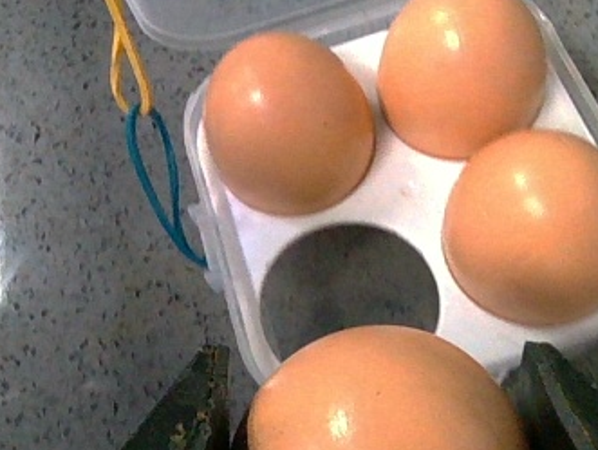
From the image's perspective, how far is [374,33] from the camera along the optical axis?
198 millimetres

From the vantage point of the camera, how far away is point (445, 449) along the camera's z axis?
3.22 inches

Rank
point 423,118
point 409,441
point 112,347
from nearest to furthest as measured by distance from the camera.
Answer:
point 409,441, point 423,118, point 112,347

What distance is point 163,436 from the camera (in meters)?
0.079

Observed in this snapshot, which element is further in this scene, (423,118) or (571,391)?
(423,118)

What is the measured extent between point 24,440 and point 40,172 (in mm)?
84

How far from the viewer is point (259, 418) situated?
9.0 cm

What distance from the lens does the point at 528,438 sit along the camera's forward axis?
9.0 cm

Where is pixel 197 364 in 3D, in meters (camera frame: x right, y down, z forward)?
(-0.013, 0.018, 0.093)

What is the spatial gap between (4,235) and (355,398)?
171mm

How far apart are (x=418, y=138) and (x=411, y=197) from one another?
0.050ft

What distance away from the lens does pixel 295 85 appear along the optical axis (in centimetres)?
16.2

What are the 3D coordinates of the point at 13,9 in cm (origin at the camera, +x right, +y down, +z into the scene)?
(-10.6, -8.0, 26.4)

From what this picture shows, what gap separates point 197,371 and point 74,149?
16.2 centimetres

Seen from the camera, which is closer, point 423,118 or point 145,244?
point 423,118

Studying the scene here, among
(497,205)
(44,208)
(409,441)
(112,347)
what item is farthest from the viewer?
(44,208)

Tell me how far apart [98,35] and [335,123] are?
0.126 metres

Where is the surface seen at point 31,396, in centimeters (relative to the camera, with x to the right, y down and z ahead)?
(-7.4, 4.8, 20.1)

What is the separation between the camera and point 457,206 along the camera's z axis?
0.158 metres

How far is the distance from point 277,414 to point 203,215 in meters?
0.096

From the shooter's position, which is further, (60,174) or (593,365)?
(60,174)

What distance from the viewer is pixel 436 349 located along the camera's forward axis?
93mm

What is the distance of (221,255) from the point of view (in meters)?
0.175
